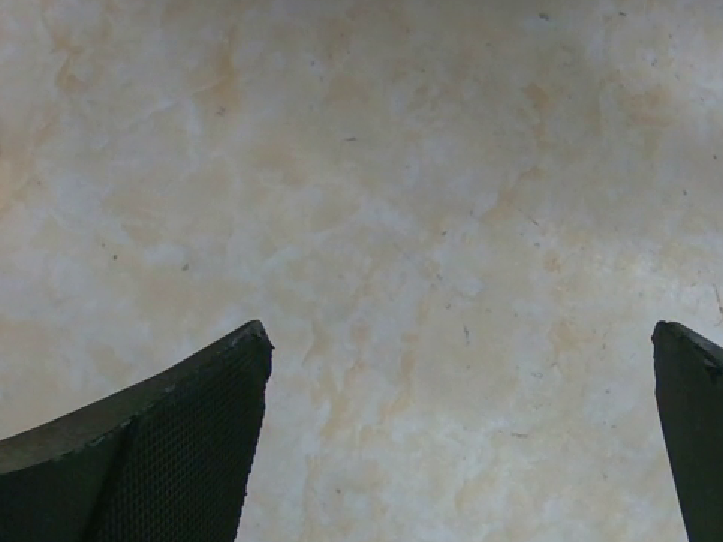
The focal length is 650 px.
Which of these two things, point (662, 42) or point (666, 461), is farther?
point (662, 42)

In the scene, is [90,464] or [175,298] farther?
[175,298]

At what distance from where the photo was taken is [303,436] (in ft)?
1.321

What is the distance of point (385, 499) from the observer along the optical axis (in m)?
0.396

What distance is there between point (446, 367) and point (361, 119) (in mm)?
168

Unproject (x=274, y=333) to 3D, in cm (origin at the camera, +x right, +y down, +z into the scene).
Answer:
(-5.1, 3.8, 41.0)

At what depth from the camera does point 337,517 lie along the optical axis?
15.61 inches

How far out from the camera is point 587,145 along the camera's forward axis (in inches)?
16.25

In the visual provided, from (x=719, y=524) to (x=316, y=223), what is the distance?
0.333 metres

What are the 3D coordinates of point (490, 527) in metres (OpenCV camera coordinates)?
(0.079, 0.157, 0.391)

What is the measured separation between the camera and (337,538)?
39.5 centimetres

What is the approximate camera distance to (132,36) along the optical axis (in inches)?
17.11

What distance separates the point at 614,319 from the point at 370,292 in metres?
0.158

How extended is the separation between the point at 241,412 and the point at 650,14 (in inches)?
16.52

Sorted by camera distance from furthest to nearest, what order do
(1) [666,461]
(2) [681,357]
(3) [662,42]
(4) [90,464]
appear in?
1. (3) [662,42]
2. (1) [666,461]
3. (2) [681,357]
4. (4) [90,464]

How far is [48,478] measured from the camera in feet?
0.249

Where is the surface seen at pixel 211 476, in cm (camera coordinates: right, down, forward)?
(-2.6, 3.6, 11.9)

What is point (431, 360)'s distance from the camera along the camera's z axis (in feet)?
1.323

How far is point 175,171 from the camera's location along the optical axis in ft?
1.390

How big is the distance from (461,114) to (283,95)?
0.116 m

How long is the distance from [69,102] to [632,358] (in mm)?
391

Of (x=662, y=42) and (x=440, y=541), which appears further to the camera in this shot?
(x=662, y=42)

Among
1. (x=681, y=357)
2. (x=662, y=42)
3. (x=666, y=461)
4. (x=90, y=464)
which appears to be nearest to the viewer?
(x=90, y=464)
